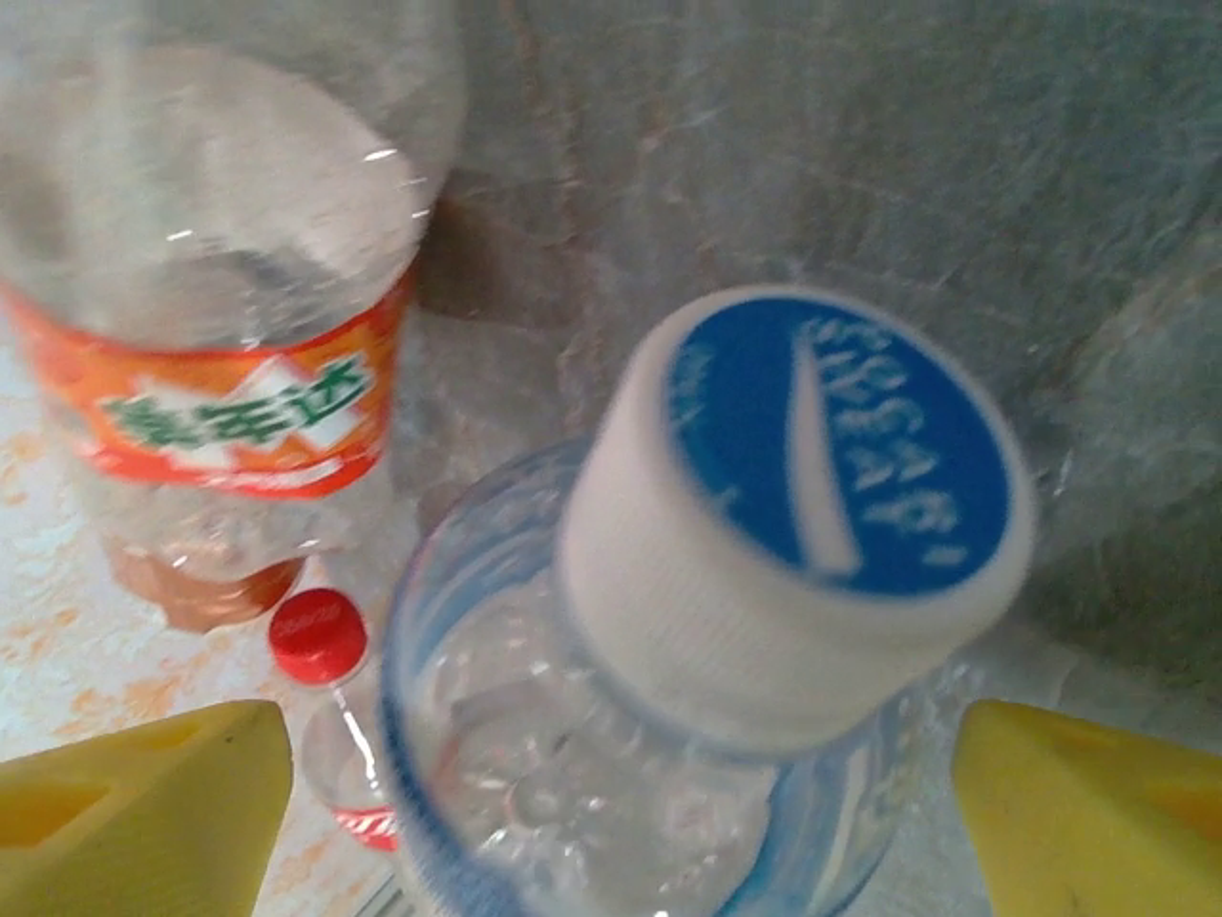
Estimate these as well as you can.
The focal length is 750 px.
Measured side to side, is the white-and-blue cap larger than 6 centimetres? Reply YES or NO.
NO

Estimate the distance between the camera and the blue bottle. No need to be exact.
around 5 centimetres

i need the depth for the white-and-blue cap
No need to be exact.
around 4 centimetres

